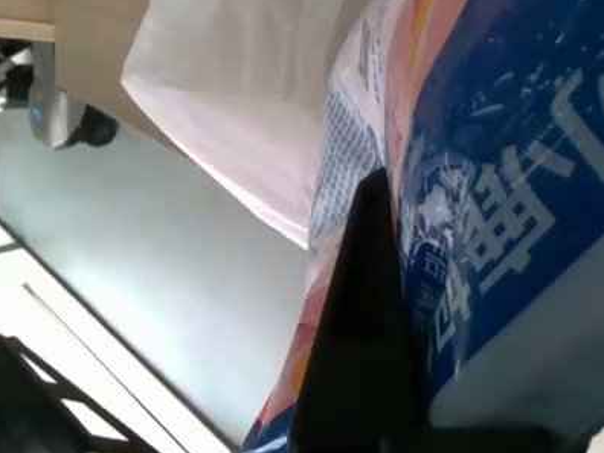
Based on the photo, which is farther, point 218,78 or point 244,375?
point 244,375

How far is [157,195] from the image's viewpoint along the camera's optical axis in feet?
6.82

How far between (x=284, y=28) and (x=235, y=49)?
0.03m

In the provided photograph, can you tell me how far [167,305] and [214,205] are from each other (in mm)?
589

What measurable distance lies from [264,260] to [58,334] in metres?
1.46

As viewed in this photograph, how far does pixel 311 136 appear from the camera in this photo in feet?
1.01

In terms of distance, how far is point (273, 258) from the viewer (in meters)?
1.69

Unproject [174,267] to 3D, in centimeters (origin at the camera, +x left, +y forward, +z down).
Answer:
(50.3, 209.7, 16.4)

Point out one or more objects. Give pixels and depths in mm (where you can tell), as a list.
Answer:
- bag (252, 83): 324 mm
- packet (559, 176)

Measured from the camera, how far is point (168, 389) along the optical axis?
2306 mm

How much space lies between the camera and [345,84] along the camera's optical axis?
0.413 feet

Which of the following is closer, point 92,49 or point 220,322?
point 92,49

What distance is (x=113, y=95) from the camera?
537 millimetres

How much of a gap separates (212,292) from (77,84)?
1428mm

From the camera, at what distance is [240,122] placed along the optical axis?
1.010 ft

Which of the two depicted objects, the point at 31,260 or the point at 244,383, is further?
the point at 31,260

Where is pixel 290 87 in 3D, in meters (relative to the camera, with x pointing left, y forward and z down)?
(0.006, 0.329, -0.091)

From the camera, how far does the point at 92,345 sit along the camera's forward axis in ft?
8.34
